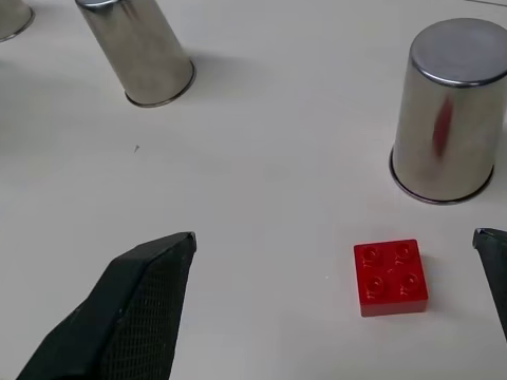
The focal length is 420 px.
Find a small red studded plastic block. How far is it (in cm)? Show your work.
Position in the image: (391, 278)
Edges: (388, 242), (395, 313)
Size in the image = √((395 - 388)² + (313 - 242)²) = 71 px
Real size ≈ 3.4 cm
Depth = focal length × real size / size in the image = 420 × 3.4 / 71 = 20.1 cm
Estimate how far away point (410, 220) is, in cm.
23.0
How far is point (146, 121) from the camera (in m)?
0.307
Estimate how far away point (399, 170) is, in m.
0.239
